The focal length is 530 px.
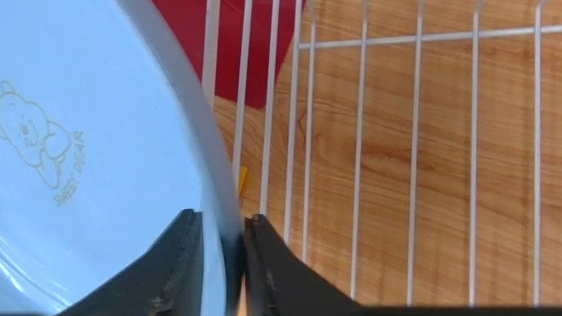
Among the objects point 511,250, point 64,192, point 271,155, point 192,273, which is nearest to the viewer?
point 192,273

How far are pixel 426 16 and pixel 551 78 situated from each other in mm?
78

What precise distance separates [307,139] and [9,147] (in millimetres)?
196

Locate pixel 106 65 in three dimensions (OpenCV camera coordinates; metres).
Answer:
(-0.049, -0.026, 0.145)

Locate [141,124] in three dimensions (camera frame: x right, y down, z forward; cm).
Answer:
(-4.0, -1.0, 15.0)

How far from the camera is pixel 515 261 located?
303mm

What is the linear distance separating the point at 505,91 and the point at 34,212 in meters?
0.259

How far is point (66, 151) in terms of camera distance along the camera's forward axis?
179 millimetres

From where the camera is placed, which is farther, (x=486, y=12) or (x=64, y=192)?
(x=486, y=12)

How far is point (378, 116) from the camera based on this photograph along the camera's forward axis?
338 millimetres

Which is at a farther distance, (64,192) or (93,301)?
(64,192)

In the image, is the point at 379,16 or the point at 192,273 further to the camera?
the point at 379,16

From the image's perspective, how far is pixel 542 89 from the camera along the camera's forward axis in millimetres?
310

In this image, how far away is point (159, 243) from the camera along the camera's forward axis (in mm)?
112

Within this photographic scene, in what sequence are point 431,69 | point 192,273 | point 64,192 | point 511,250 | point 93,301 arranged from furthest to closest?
1. point 431,69
2. point 511,250
3. point 64,192
4. point 192,273
5. point 93,301

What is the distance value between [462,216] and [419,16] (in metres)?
0.124

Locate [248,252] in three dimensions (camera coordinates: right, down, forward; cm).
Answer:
(-0.7, 2.1, 11.7)

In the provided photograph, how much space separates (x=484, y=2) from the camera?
1.069ft

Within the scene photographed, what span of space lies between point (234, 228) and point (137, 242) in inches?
2.64

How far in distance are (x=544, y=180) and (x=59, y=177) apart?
0.825 feet

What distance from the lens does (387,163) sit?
33.3 centimetres

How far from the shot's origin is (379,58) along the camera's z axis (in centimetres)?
34.2

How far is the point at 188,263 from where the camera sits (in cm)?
10.3
